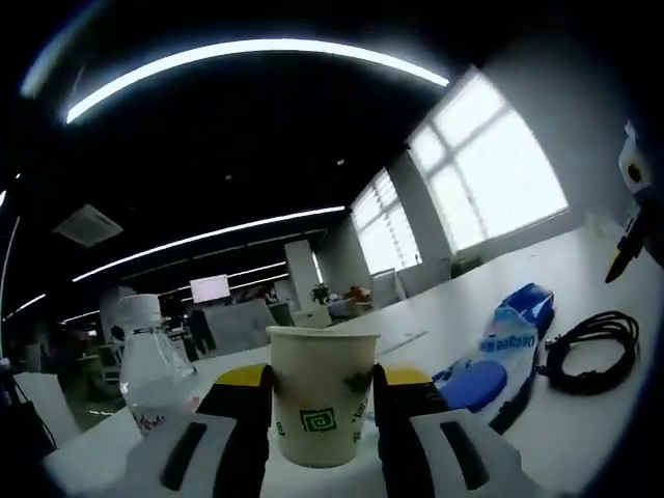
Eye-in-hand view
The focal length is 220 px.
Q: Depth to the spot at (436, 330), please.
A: 43.1 centimetres
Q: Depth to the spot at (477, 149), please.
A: 172.4 centimetres
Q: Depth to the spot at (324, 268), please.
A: 586.4 centimetres
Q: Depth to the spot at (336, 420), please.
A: 8.9 centimetres
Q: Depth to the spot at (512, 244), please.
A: 164.1 centimetres
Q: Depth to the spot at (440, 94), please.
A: 184.0 centimetres
